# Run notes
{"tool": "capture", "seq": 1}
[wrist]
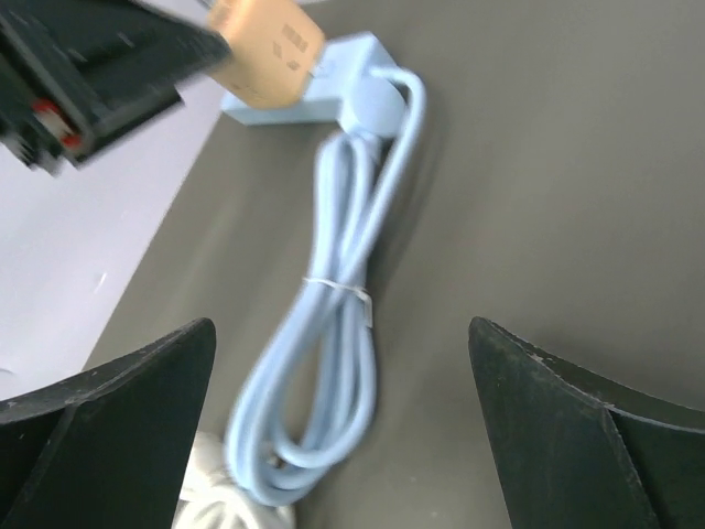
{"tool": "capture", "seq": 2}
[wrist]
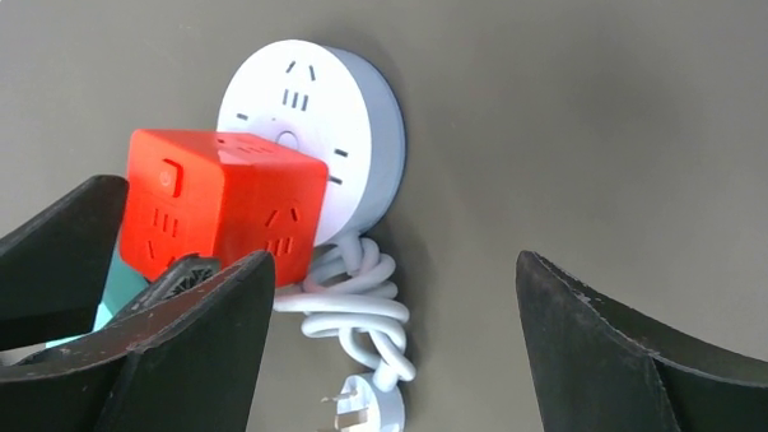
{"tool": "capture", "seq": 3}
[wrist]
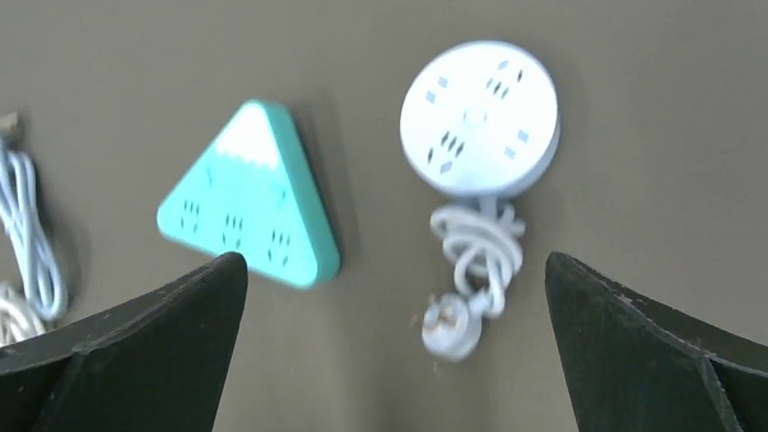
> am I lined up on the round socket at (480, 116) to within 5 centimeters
no
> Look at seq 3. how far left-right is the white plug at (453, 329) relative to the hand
right by 3.2 centimeters
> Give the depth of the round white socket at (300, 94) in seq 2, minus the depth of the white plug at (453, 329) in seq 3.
-7.4 centimeters
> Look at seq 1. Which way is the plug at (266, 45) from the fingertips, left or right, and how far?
left by 4.7 centimeters
